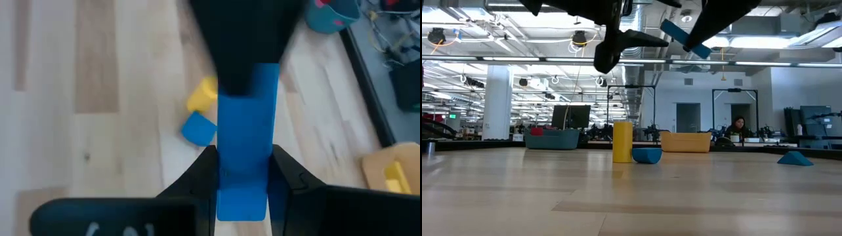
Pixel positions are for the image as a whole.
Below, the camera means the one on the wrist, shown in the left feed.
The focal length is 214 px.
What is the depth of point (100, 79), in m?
0.253
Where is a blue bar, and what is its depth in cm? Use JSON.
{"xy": [244, 157], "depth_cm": 9.0}
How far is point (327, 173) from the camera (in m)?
0.355
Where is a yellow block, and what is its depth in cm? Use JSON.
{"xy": [201, 95], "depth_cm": 24.5}
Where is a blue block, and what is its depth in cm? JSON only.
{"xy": [199, 127], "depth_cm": 26.1}
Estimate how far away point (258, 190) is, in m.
0.093
